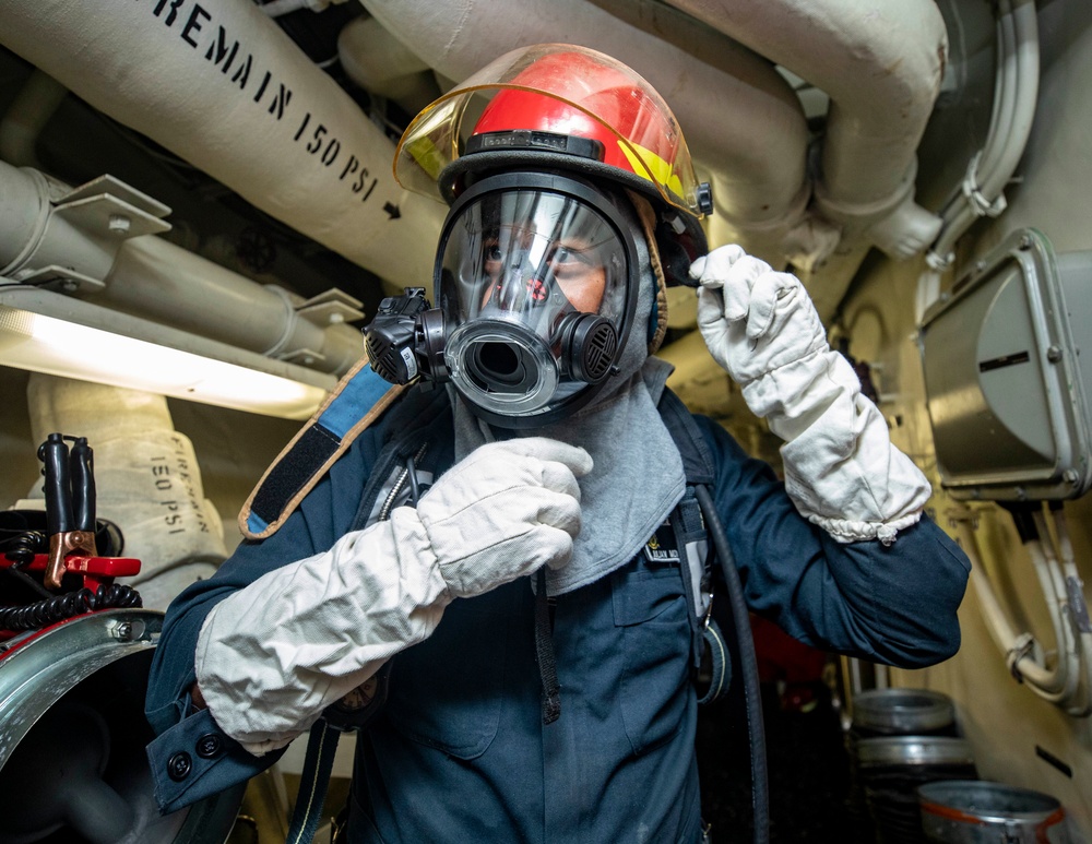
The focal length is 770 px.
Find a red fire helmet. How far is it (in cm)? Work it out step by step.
Position in the image: (554, 129)
Edges: (412, 122), (683, 138)
Apparent size = √((683 − 412)² + (138 − 122)²) = 271 px
Physical size ≈ 24.7 cm
Distance from the camera = focal length × physical size / apparent size = 770 × 24.7 / 271 = 70.2 cm
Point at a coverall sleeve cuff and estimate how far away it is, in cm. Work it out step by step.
Position in the image: (199, 763)
Edges: (151, 771), (281, 753)
Apparent size = √((281 − 151)² + (771 − 753)²) = 131 px
Physical size ≈ 10.0 cm
Distance from the camera = focal length × physical size / apparent size = 770 × 10.0 / 131 = 58.8 cm
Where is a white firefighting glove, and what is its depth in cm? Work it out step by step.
Position in the image: (382, 589)
Edges: (205, 703), (589, 458)
Apparent size = √((589 − 205)² + (703 − 458)²) = 456 px
Physical size ≈ 33.5 cm
Distance from the camera = focal length × physical size / apparent size = 770 × 33.5 / 456 = 56.6 cm
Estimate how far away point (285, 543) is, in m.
0.674
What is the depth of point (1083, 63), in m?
0.921
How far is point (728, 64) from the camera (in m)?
0.959
